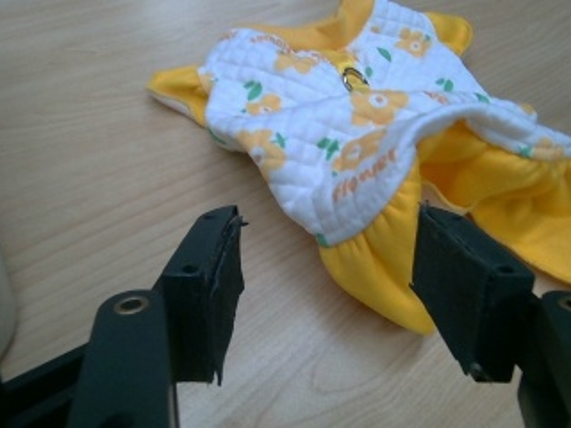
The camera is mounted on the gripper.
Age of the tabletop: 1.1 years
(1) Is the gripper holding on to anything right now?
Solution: No, its jaws are open and nothing is held between them.
(2) Estimate the distance that separates the surface at (220, 40) and the surface at (393, 345).
Solution: 22.6 cm.
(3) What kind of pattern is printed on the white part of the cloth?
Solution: Orange-yellow flowers with green leaves
(4) How far does the yellow leg frill at (373, 268) sit from the surface at (484, 323)?
Solution: 8.1 cm.
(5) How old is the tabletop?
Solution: The tabletop is 1.1 years old.
(6) distance camera the yellow leg frill at (373, 268)
Solution: 15.2 cm.
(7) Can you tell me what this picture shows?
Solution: An open black gripper is in front of a small yellow and white garment lying on a light wood-grain surface.
